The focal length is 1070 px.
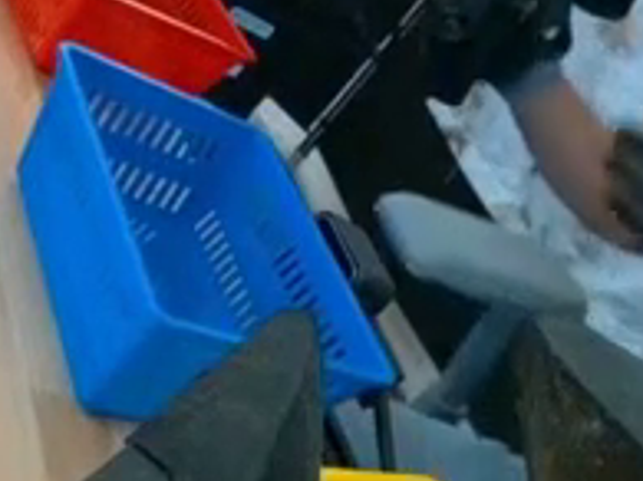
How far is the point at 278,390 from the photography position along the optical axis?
0.08 m

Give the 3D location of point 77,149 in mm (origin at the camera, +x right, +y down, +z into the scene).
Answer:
(-88, -33, 387)

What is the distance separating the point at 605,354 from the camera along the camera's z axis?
0.09 metres

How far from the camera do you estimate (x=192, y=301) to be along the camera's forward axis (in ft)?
1.50

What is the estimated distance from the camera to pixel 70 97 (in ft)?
1.30

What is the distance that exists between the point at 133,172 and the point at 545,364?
0.40 m

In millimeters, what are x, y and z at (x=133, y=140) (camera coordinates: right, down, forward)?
(-82, -44, 465)

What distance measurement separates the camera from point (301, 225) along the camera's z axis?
0.44 meters

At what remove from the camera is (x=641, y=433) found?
7.7cm

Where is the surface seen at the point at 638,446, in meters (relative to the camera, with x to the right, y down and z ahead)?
(0.022, 0.014, 0.074)

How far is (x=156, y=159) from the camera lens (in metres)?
0.47

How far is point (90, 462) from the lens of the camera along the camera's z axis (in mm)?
350

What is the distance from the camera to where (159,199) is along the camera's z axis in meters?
0.49
